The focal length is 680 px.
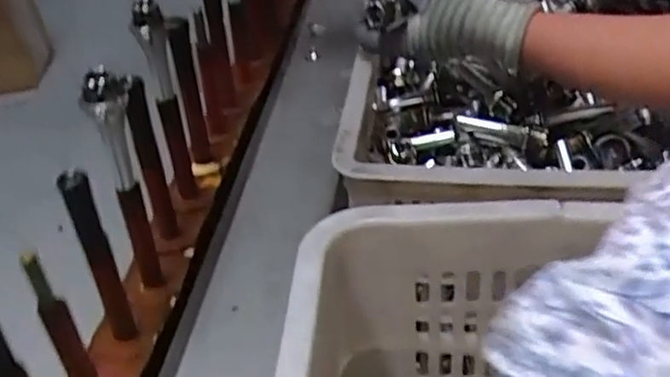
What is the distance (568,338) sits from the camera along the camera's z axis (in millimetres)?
274

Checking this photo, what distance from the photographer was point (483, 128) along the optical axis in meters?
0.648

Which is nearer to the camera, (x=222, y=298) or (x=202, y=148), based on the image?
(x=222, y=298)

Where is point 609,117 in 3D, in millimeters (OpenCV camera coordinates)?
(249, -65, 621)

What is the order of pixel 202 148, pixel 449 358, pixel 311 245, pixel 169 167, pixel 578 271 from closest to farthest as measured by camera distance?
pixel 578 271 < pixel 311 245 < pixel 449 358 < pixel 169 167 < pixel 202 148

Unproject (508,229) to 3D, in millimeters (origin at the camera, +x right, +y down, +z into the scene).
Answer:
(106, 25, 417)

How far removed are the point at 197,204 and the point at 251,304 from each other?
119mm

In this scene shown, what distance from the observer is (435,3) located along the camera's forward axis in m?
0.587

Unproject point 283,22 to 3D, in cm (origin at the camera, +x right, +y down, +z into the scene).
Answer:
(-7.1, -22.9, 94.2)

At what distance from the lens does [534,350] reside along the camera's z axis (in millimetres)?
280

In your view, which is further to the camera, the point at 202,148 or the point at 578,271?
the point at 202,148

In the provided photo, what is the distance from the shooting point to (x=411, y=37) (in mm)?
606

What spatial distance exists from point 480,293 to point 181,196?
29.4 centimetres

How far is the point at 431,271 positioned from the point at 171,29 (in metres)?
0.330

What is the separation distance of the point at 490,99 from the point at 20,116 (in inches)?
24.09

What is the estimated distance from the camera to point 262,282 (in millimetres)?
554

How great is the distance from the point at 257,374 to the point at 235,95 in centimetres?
38.7

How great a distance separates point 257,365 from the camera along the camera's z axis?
19.09 inches

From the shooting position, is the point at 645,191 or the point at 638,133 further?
the point at 638,133

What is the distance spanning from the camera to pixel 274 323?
51.8 cm

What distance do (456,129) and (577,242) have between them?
0.264 metres

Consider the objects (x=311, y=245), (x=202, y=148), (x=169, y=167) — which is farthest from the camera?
(x=202, y=148)

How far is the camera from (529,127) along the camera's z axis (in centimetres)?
63.6
